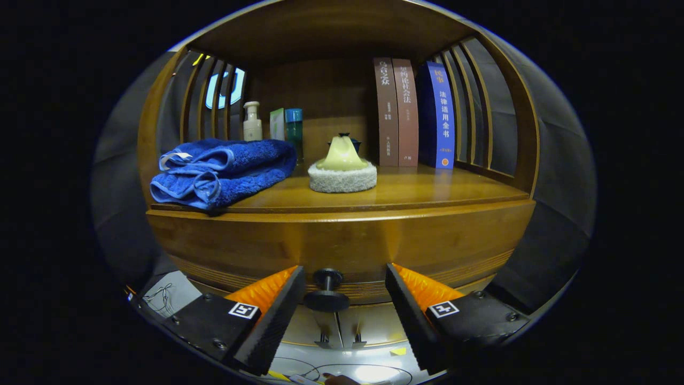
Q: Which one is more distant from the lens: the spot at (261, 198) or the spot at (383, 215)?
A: The spot at (261, 198).
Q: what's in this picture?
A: A fisheye view of a wooden cabinet shelf holding a folded blue towel, a few bottles, a round fuzzy pad with a yellowish top and some thick books, with two gripper jaws in front.
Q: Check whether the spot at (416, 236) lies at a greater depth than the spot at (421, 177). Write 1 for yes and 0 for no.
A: 0
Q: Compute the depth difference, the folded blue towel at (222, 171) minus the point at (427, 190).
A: About -0.030 metres.
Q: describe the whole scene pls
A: A wooden cabinet with slatted sides has an open shelf with a folded blue towel on the left, bottles behind it, a fuzzy grey-white pad with a pale yellow top in the middle, and upright books with Chinese titles on the right. Below the shelf is a drawer front with a dark round knob in view, and two black and orange gripper jaws with square markers reach in from the bottom. The fisheye image is black around the edges.
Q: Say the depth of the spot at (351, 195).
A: About 0.159 metres.
